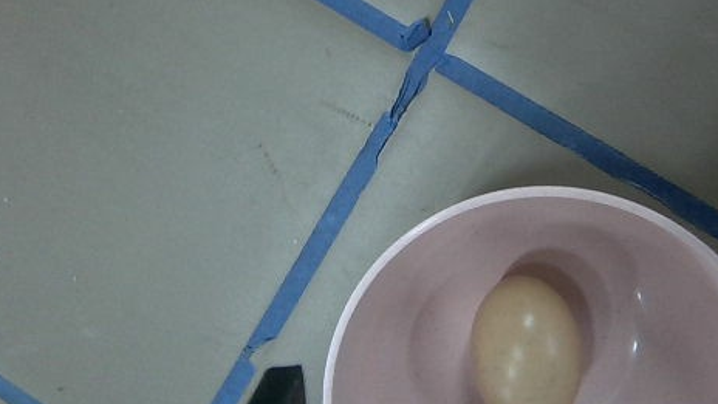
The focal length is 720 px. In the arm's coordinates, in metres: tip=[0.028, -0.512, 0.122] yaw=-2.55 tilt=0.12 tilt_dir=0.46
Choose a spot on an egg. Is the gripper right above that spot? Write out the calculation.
Egg: at (526, 345)
Going straight down, the gripper lands at: (531, 247)
Gap right in the image ~ -0.001 m
Gap up in the image ~ -0.031 m
Image right, in the arm's axes = (cos(yaw), sin(yaw)) = (cos(-2.55), sin(-2.55)) = (-0.830, -0.558)
Image up, in the arm's axes = (-sin(yaw), cos(yaw)) = (0.558, -0.830)
Move = gap right * image right + gap up * image up = -0.001 * (-0.830, -0.558) + (-0.031) * (0.558, -0.830) = (-0.016, 0.026) m
New position = tip + move = (0.028, -0.512) + (-0.016, 0.026) = (0.012, -0.486) m
Distance to move = sqrt((-0.016)**2 + 0.026**2) = 0.031 m
Lined up (within 0.02 m)? 0.031 >= 0.02, so no
